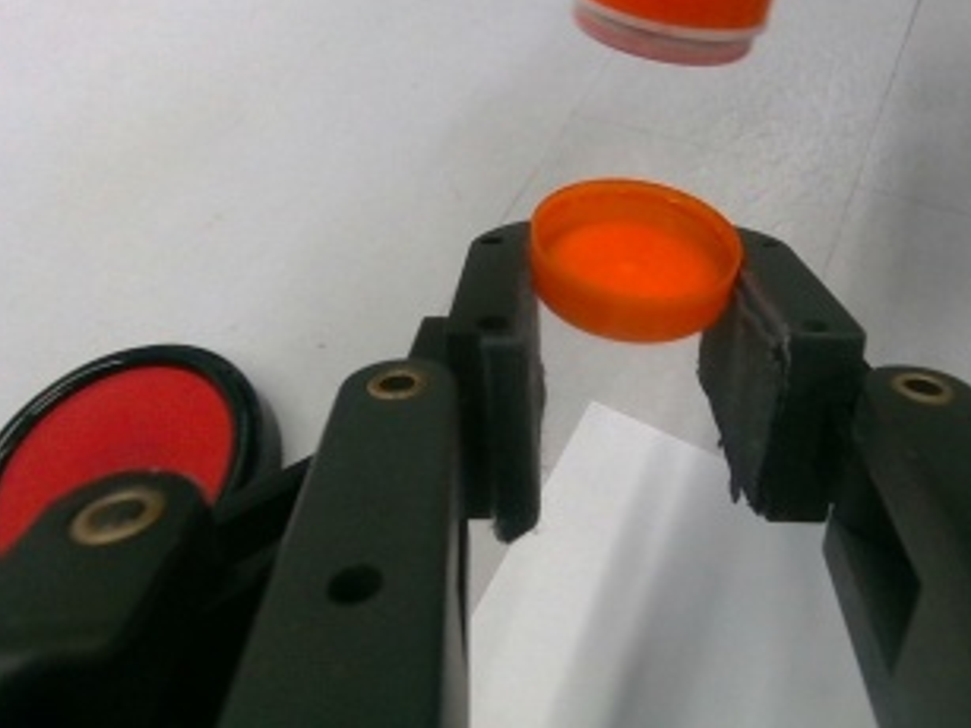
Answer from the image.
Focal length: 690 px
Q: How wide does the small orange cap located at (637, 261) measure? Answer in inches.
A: 1.2 in
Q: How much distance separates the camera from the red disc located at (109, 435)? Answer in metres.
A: 0.161 m
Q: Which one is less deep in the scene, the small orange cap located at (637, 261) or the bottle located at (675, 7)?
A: the bottle
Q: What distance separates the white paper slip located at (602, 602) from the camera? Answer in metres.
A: 0.143 m
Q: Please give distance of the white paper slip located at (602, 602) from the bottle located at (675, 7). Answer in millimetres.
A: 113 mm
